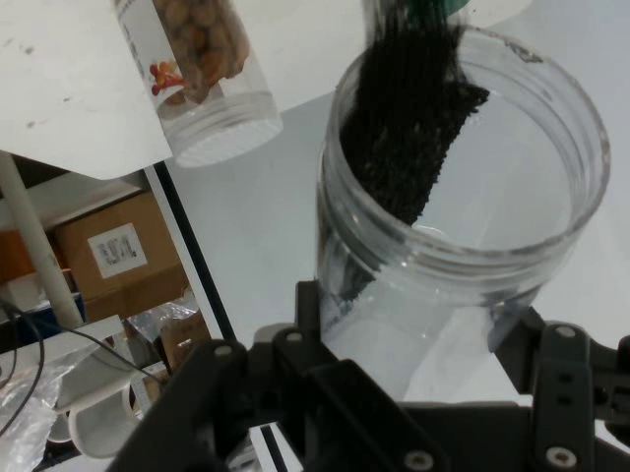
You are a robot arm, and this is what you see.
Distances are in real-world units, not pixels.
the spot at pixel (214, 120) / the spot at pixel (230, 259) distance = 81.0 cm
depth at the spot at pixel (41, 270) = 109.1 cm
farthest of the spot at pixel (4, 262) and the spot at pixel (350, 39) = The spot at pixel (4, 262)
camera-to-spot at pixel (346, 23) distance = 57.3 cm
